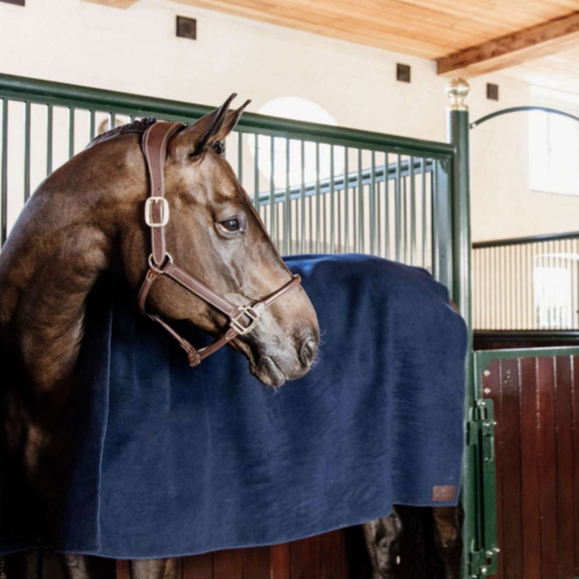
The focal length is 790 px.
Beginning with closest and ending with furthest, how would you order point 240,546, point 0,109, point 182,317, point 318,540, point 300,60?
1. point 182,317
2. point 240,546
3. point 318,540
4. point 0,109
5. point 300,60

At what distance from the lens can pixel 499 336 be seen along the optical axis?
432cm

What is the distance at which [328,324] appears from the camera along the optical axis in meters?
1.79

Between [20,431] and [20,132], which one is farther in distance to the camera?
[20,132]

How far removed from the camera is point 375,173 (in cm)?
247

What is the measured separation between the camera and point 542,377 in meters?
2.56

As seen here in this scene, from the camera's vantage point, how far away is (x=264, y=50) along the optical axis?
622cm

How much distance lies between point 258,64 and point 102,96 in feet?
15.1

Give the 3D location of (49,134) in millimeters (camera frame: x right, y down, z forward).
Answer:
(-526, -340, 1734)

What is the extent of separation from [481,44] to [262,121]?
17.8 feet

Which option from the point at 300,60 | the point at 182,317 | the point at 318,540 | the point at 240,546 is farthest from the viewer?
the point at 300,60

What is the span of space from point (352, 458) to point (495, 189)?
6.34m

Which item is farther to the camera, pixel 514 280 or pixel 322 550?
pixel 514 280

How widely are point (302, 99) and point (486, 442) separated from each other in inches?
176

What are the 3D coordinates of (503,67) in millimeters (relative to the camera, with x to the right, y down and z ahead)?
(1908, -1976, 7026)

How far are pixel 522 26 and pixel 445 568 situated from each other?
17.6 ft

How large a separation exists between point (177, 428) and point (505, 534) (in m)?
1.37

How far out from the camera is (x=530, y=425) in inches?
99.3

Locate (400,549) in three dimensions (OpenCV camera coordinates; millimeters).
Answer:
(330, 776, 2378)

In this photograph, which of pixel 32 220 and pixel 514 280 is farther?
pixel 514 280

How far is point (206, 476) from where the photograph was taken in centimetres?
153

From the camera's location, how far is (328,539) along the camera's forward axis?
7.03 ft

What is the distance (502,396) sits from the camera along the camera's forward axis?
8.04ft
